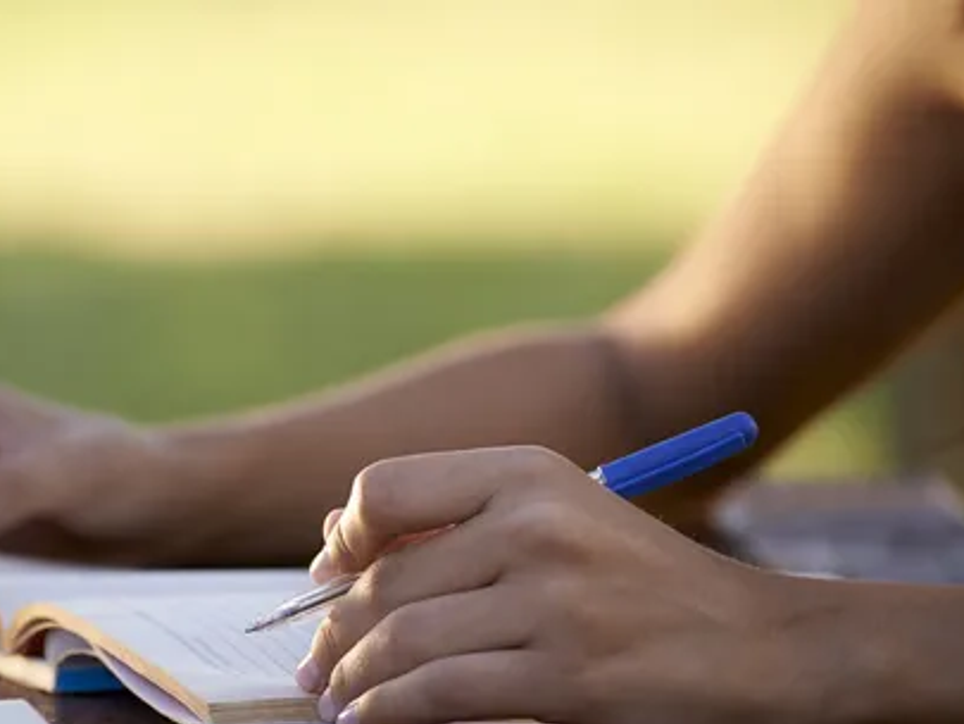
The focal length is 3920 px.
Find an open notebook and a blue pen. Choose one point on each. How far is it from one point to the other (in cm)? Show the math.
Open notebook: pixel (110, 629), depth ~ 100.9 cm
Blue pen: pixel (612, 477), depth ~ 99.3 cm
Difference across the image ~ 13.4 cm
Depth difference = 100.9 - 99.3 = 1.6 cm
Total distance = sqrt(difference across the image**2 + depth difference**2) = sqrt(13.4**2 + 1.6**2) = 13.5 cm
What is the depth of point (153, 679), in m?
0.982
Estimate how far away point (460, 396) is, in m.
1.237
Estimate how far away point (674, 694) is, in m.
0.941
